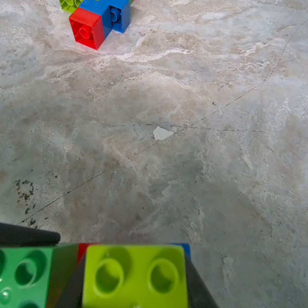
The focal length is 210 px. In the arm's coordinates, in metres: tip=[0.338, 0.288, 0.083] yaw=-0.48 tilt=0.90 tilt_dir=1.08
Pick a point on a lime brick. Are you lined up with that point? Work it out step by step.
Lime brick: pixel (135, 280)
Going straight down, the gripper lands at: (132, 258)
Gap right in the picture ≈ 0.000 m
Gap up in the picture ≈ -0.004 m
Picture right, in the arm's axes = (cos(yaw), sin(yaw)) = (cos(-0.48), sin(-0.48)) = (0.887, -0.462)
Picture up, in the arm's axes = (-sin(yaw), cos(yaw)) = (0.462, 0.887)
Move = gap right · picture right + gap up · picture up = 0.000 · (0.887, -0.462) + (-0.004) · (0.462, 0.887) = (-0.002, -0.004) m
Target = tip + move = (0.338, 0.288) + (-0.002, -0.004) = (0.336, 0.284) m
Length of the move = √((-0.002)² + (-0.004)²) = 0.004 m
Lined up (within 0.02 m)? 0.004 < 0.02, so yes
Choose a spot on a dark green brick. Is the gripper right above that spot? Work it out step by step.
Dark green brick: pixel (8, 280)
Going straight down, the gripper lands at: (132, 258)
Gap right in the picture ≈ -0.046 m
Gap up in the picture ≈ -0.006 m
Picture right, in the arm's axes = (cos(yaw), sin(yaw)) = (cos(-0.48), sin(-0.48)) = (0.887, -0.462)
Picture up, in the arm's axes = (-sin(yaw), cos(yaw)) = (0.462, 0.887)
Move = gap right · picture right + gap up · picture up = -0.046 · (0.887, -0.462) + (-0.006) · (0.462, 0.887) = (-0.044, 0.016) m
Target = tip + move = (0.338, 0.288) + (-0.044, 0.016) = (0.294, 0.304) m
Length of the move = √((-0.044)² + 0.016²) = 0.047 m
Lined up (within 0.02 m)? 0.047 ≥ 0.02, so no
